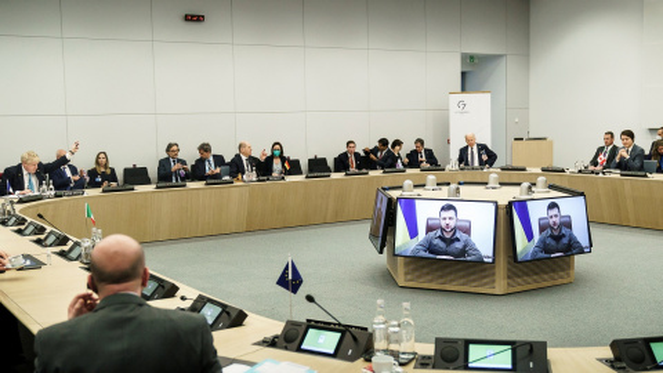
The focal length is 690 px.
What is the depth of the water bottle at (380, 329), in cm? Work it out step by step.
Edges: (378, 299), (380, 352)
True span ≈ 24.4 cm
Span in pixels = √((380 − 378)² + (352 − 299)²) = 53 px
Distance = focal length × true span ÷ span in pixels = 690 × 24.4 ÷ 53 = 317.7 cm
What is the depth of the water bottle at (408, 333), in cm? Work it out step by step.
Edges: (407, 301), (408, 358)
True span ≈ 25.7 cm
Span in pixels = √((408 − 407)² + (358 − 301)²) = 57 px
Distance = focal length × true span ÷ span in pixels = 690 × 25.7 ÷ 57 = 311.1 cm
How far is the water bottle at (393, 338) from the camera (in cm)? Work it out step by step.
Edges: (394, 320), (394, 358)
True span ≈ 17.5 cm
Span in pixels = 358 − 320 = 38 px
Distance = focal length × true span ÷ span in pixels = 690 × 17.5 ÷ 38 = 317.8 cm
